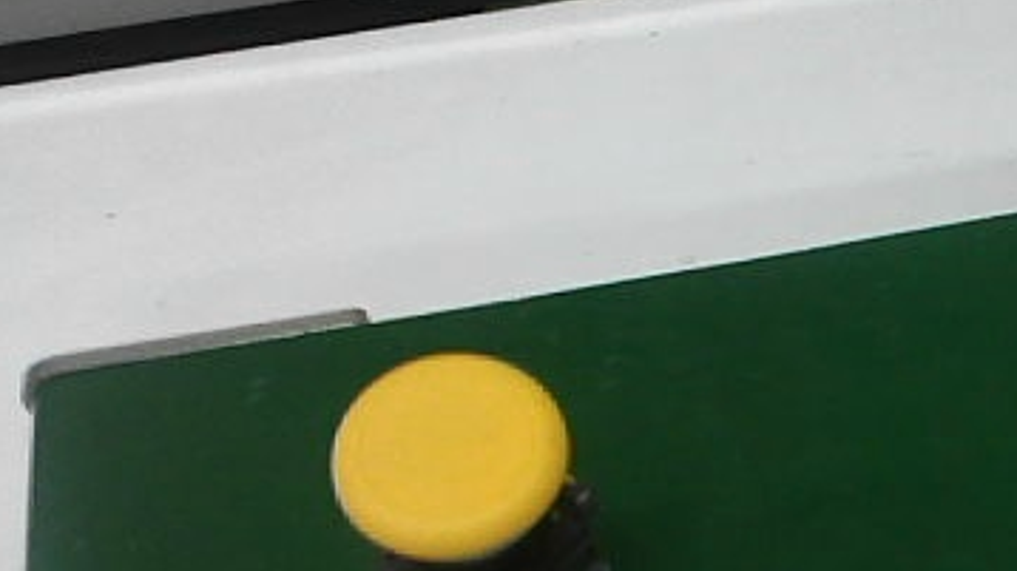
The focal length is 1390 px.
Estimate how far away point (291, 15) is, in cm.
46.3
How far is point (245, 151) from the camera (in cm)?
44.0
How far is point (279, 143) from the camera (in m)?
0.442
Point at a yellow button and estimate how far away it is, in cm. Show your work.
Location: (450, 450)
Opposite edges: (333, 457), (566, 457)
Apparent span = 566 - 333 = 233 px
Physical span ~ 3.6 cm
Depth = focal length * physical span / apparent span = 1390 * 3.6 / 233 = 21.5 cm
